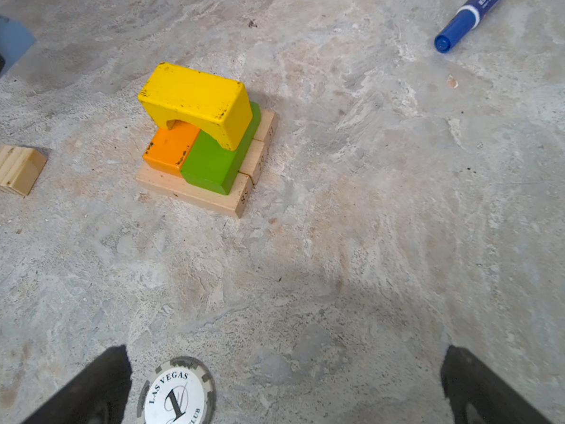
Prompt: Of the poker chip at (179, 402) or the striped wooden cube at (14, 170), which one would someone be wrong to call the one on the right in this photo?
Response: The striped wooden cube

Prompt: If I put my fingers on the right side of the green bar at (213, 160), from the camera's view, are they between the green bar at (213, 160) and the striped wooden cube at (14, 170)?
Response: No

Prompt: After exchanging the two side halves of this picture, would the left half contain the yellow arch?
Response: No

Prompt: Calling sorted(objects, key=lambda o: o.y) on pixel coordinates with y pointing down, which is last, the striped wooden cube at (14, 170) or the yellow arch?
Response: The striped wooden cube

